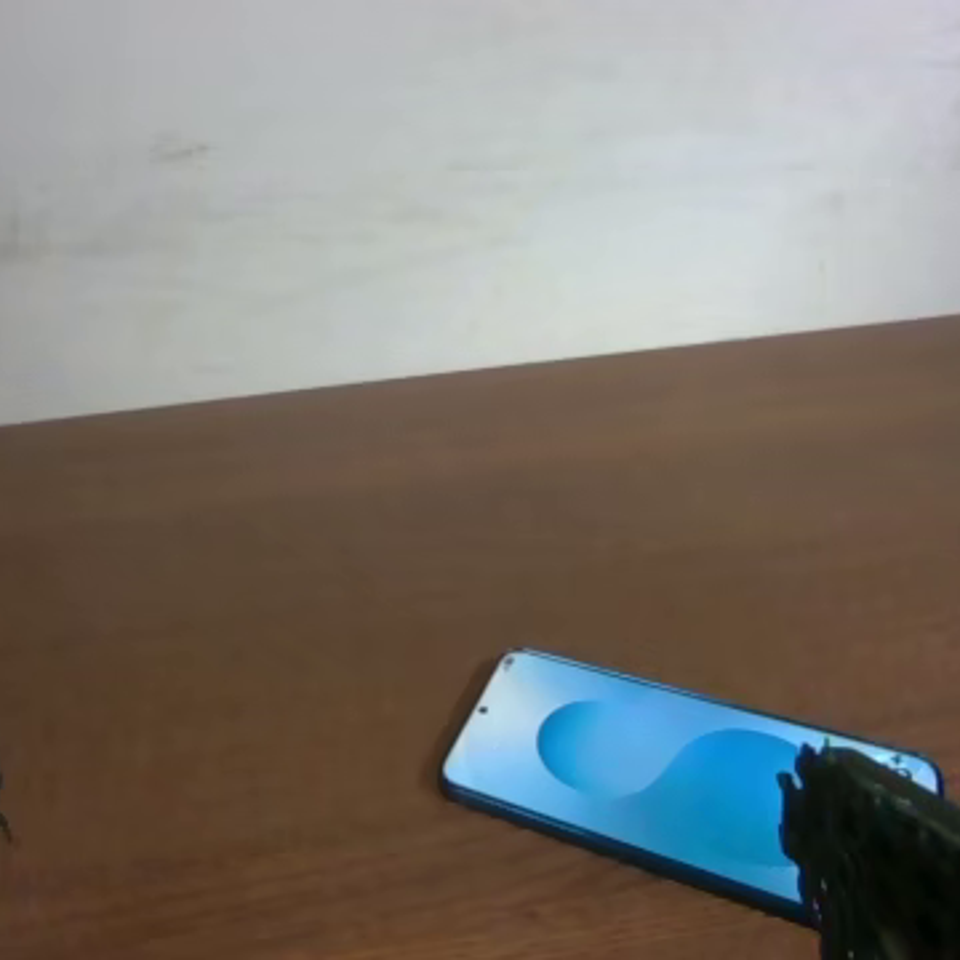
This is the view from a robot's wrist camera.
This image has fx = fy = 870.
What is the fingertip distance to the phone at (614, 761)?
23.0 cm.

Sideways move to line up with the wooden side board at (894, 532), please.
24.1 cm to the right.

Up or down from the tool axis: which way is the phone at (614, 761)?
Down.

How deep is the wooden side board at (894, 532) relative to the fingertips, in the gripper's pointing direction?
30.2 cm.

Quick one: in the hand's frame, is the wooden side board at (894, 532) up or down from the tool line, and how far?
13.8 cm down.

